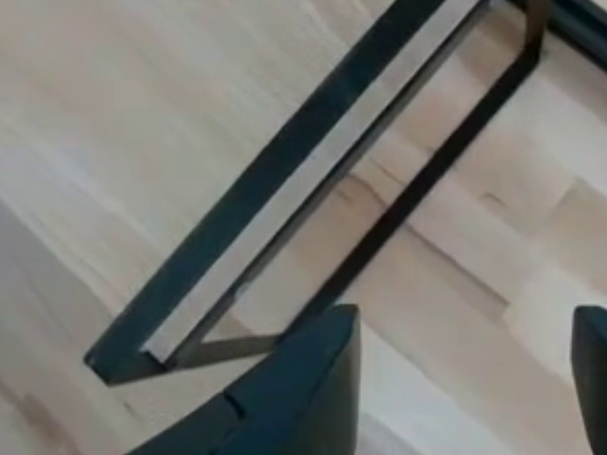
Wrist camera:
Using depth, how far is the surface at (591, 160) from the surface at (434, 334) in millimeters? Digits only. -> 123
For my depth test, please say which of the surface at (175, 32) and the surface at (394, 327) is the farther object. -> surface at (394, 327)
What's the z-distance of the surface at (359, 172) from the camera in millimeters? Digits only. -> 369
Quick check: how far is the surface at (359, 172) from the surface at (175, 32) in millimeters? Digits only. -> 154
how far between the surface at (110, 288) and the surface at (394, 327)
I need it in millimeters. Digits only. -> 166
